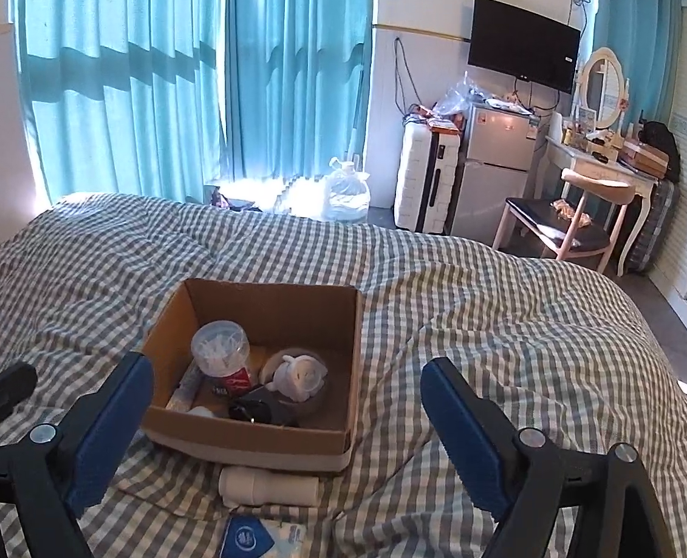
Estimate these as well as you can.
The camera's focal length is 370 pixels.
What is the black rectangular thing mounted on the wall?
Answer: A flat-screen TV
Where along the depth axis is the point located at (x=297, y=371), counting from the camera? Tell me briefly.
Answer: Depth: 39.4cm.
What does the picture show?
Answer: It shows a bedroom seen from a gripper's camera, with an open box of small items on the bed.
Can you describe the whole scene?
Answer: An open cardboard box holding a clear container and other small items sits on a bed with a checkered cover, between two dark gripper fingers. A white cylindrical object and a blue and white packet lie in front of it. Behind the bed are curtains, a suitcase, a small fridge, a wall-mounted TV and a dressing table with a chair.
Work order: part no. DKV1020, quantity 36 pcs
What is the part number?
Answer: The part number is DKV1020.
